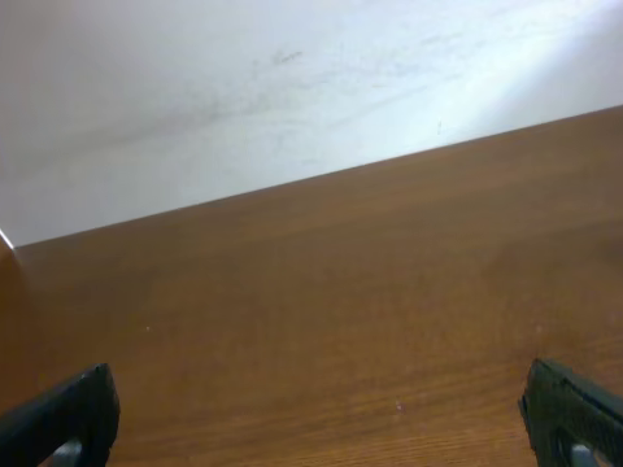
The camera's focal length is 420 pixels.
Measured from the camera, is the point at (x=303, y=418) farther than the point at (x=77, y=304)? Answer yes or no.
No.
I need to know which is nearer the camera, the point at (x=410, y=134) or the point at (x=170, y=289).
The point at (x=170, y=289).
Who's closer to the camera, the point at (x=418, y=147) or the point at (x=356, y=295)?
The point at (x=356, y=295).
Straight-line distance, the point at (x=303, y=418) to the point at (x=77, y=304)?
341 mm.
Along the viewing direction, how far away is the point at (x=86, y=145)?
613 mm.
